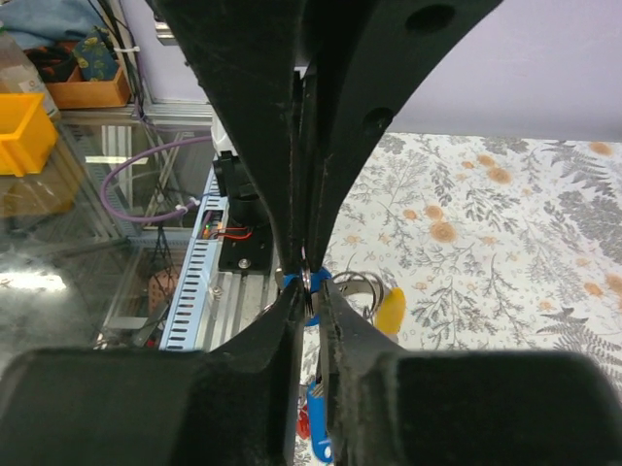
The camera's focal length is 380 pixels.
**Question:** Find the depth of the surface at (311,216).
a: 7.6 cm
b: 12.3 cm
**Answer:** b: 12.3 cm

**Question:** Looking from the camera, how much further away is the surface at (552,309) than the surface at (292,241)?
a: 19.2 cm
b: 35.6 cm
**Answer:** b: 35.6 cm

**Question:** How far is the surface at (574,282) from me, looking through this camera?
a: 18.3 cm
b: 30.7 cm
c: 51.5 cm
**Answer:** c: 51.5 cm

**Question:** Which one is more distant from the lens: the surface at (387,64) or the surface at (198,177)?
a: the surface at (198,177)
b: the surface at (387,64)
**Answer:** a: the surface at (198,177)

**Question:** What's the distance to the surface at (252,109) from the camera position?
a: 8.1 cm
b: 2.7 cm
c: 5.6 cm
d: 3.9 cm
**Answer:** a: 8.1 cm

**Question:** distance from the surface at (198,177) to the surface at (292,241)?
a: 25.3 cm
b: 114.8 cm
c: 53.9 cm
**Answer:** c: 53.9 cm

**Question:** distance from the surface at (387,64) to the surface at (252,109)?
a: 2.9 cm
b: 8.3 cm
c: 4.1 cm
d: 5.9 cm
**Answer:** a: 2.9 cm

**Question:** I want to know how far the surface at (311,216) is from the surface at (574,282).
a: 26.8 cm
b: 213.1 cm
c: 106.8 cm
d: 53.5 cm
**Answer:** d: 53.5 cm

